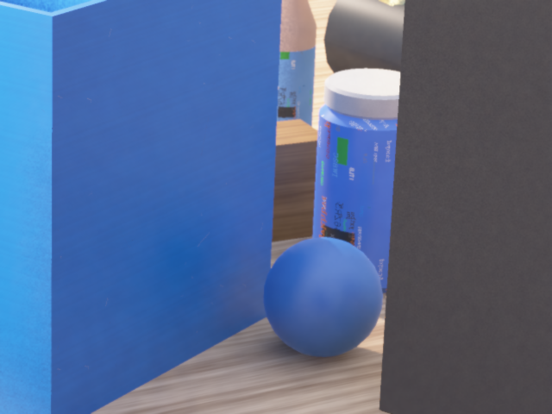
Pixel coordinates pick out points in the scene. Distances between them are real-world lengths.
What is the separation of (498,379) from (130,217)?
27.0 centimetres

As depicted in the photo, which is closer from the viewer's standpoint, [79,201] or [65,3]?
[79,201]

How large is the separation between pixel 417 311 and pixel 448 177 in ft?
0.210

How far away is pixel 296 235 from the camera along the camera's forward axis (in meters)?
1.331

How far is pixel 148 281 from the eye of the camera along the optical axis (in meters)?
1.096

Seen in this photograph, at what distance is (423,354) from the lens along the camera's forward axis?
2.908 feet

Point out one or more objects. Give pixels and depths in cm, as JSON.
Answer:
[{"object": "ball", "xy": [323, 297], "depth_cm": 112.0}]

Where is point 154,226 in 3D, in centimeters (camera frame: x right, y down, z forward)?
(-6.4, 1.0, 108.9)

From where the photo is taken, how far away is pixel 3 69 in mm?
1004

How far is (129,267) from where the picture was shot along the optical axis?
107.8 centimetres

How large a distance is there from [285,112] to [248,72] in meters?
0.332

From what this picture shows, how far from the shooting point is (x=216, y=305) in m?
1.159

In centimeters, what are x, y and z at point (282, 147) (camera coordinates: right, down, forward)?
(0.4, -3.8, 130.5)

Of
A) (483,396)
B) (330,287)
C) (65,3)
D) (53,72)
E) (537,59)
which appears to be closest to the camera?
(537,59)

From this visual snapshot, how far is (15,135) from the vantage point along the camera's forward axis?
1011 mm

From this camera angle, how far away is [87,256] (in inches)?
41.11

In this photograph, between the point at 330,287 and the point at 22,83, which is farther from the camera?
the point at 330,287
